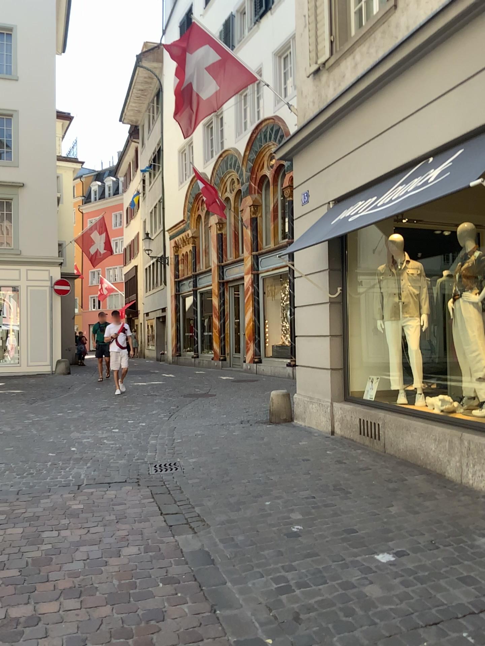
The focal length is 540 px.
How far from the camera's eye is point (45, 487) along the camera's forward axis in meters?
4.54

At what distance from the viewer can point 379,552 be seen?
124 inches

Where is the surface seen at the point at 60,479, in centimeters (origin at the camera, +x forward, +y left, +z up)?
(474, 161, -140)

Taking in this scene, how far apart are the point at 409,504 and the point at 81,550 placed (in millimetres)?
2285

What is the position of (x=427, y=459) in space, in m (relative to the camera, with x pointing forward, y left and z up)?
(4.80, -1.64, -1.23)

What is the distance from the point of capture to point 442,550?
3.14 meters

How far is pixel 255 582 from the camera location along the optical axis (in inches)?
113

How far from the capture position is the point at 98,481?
15.2 ft

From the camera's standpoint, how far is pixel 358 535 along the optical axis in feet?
11.2

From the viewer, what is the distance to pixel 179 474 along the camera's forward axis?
4.87 metres

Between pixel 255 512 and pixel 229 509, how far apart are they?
197 millimetres

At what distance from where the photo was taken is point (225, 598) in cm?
272

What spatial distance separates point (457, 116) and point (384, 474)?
3.12 meters

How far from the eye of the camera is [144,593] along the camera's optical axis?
2.75 meters

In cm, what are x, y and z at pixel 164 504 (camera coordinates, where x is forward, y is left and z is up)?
(409, 60, -140)
